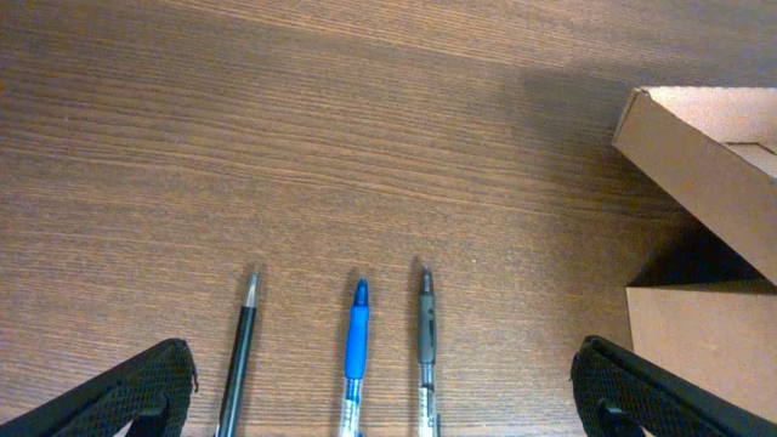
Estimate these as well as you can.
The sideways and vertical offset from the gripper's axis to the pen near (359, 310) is 0.7 inches to the left and 3.1 inches down.
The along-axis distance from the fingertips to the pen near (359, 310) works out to 4.5 inches.
